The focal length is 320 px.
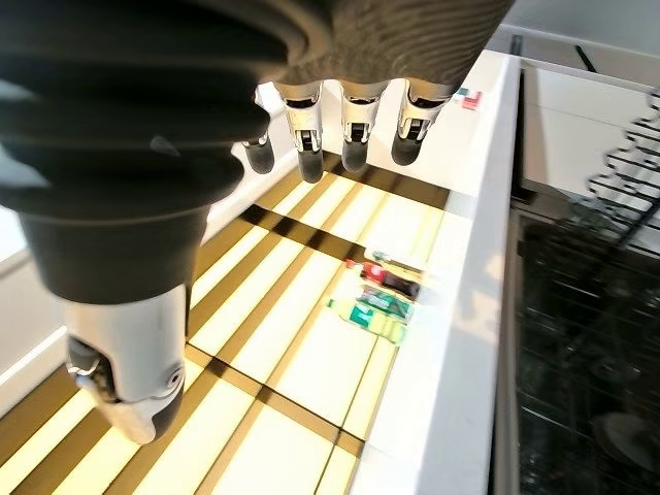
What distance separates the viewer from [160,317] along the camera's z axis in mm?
63

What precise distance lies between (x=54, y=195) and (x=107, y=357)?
34 millimetres

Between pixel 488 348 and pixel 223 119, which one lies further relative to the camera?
pixel 488 348

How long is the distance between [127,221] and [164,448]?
3.387ft

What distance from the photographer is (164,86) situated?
0.172 ft

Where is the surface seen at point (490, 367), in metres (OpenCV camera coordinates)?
(0.134, 0.080, 0.251)

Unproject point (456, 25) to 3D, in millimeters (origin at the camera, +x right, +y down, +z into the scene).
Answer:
(34, -58, 80)

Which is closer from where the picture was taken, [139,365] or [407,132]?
[139,365]

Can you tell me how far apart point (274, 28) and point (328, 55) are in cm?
3.0

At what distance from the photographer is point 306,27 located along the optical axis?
67 mm

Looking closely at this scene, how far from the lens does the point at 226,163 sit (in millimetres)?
64

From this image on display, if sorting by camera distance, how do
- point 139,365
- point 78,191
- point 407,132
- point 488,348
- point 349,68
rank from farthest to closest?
point 488,348 → point 407,132 → point 349,68 → point 139,365 → point 78,191

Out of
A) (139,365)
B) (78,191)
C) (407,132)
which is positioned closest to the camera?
(78,191)

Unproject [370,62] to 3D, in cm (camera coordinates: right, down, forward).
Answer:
(1.5, -5.5, 8.9)

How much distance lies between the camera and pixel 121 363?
64 millimetres

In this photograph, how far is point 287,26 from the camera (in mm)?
63

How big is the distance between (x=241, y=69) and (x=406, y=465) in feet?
0.87

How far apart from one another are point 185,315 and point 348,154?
0.520 feet

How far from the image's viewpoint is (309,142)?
0.17m

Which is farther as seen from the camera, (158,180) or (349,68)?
(349,68)

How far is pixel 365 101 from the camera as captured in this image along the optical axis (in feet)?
0.49

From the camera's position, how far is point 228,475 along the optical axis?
2.811 ft
